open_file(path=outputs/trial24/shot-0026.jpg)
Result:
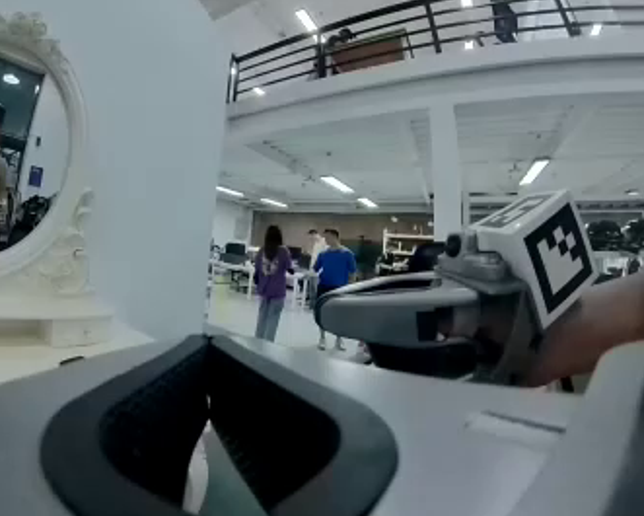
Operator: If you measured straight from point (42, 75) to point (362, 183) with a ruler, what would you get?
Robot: About 5.63 m apart.
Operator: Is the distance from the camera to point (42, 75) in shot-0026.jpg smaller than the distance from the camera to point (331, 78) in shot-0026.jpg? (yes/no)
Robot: Yes
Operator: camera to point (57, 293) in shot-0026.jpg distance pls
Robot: It's 0.60 m away.
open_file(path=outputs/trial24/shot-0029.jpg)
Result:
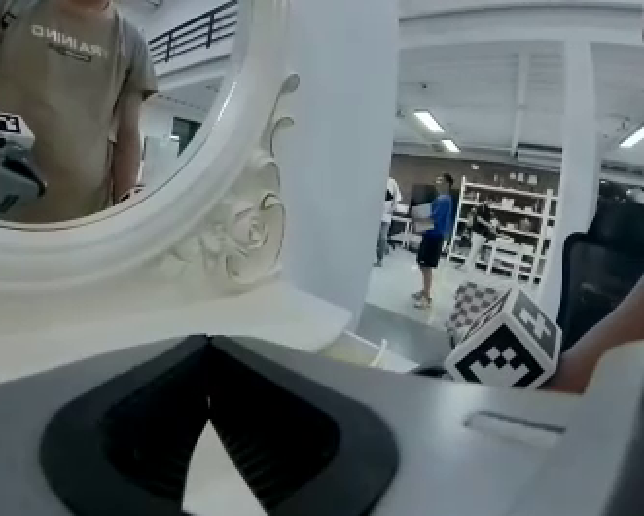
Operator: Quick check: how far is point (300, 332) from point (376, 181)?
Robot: It's about 0.61 m.
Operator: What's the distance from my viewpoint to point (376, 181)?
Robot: 0.86 m.
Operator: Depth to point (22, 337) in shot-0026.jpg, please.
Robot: Close to 0.48 m.
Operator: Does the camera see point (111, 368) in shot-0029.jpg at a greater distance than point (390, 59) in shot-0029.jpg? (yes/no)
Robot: No
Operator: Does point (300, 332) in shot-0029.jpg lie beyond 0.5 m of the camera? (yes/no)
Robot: No
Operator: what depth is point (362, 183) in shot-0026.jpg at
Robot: Estimated at 5.77 m.
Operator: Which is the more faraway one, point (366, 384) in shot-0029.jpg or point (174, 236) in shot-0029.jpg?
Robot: Point (174, 236) in shot-0029.jpg lies farther out.
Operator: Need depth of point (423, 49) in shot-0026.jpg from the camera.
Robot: Maybe 3.05 m.
